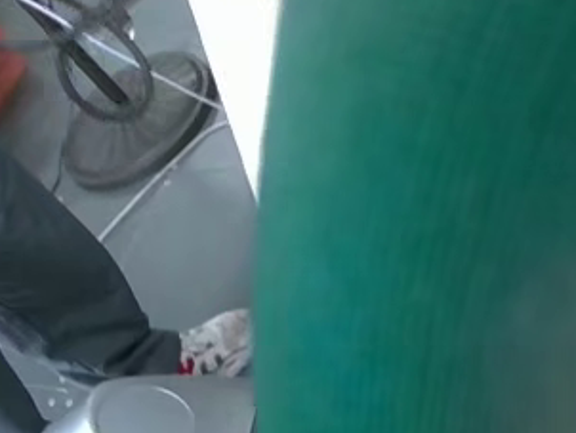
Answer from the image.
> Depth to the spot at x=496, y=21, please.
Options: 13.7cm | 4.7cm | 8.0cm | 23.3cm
4.7cm
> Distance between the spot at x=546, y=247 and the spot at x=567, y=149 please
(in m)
0.007m
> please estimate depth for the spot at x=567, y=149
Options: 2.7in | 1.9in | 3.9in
1.9in
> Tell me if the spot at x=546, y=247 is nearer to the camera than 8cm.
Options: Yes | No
Yes
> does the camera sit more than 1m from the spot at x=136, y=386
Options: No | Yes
No
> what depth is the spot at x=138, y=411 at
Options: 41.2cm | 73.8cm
41.2cm
